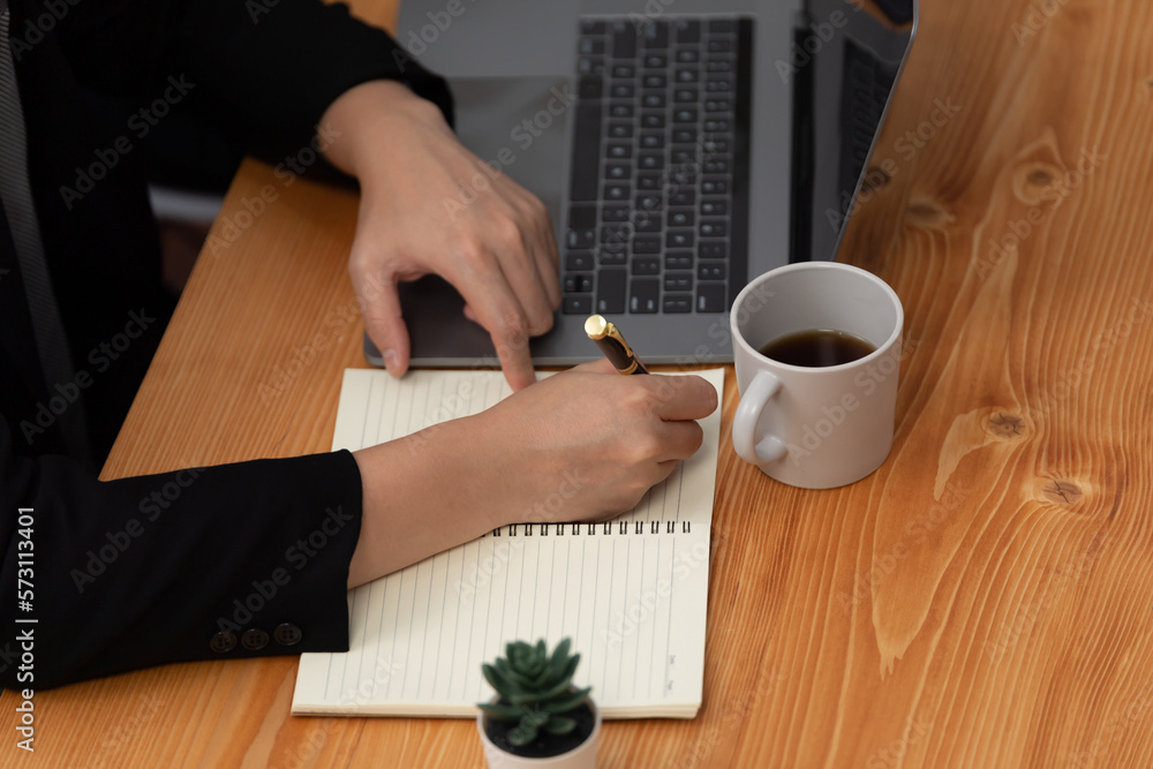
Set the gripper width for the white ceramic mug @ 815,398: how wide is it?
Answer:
80 millimeters.
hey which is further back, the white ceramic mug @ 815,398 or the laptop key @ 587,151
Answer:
The laptop key.
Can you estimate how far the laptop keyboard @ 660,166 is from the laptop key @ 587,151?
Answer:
47 millimeters.
